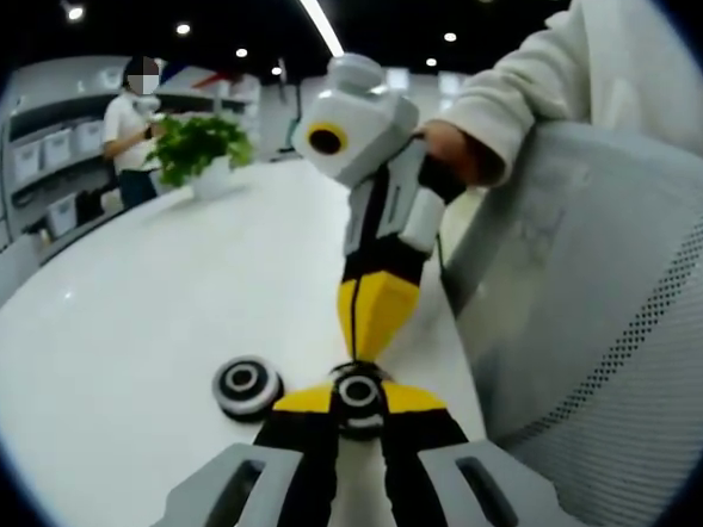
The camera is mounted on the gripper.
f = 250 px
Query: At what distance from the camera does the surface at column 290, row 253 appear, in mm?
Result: 317 millimeters
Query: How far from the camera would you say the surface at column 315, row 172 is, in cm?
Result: 100.2 centimeters
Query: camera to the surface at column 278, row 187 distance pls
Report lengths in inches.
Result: 28.9 inches
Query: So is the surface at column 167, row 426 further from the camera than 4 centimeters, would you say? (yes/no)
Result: yes
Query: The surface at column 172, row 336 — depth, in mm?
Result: 178 millimeters
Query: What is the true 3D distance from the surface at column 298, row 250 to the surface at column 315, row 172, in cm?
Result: 77.6 centimeters
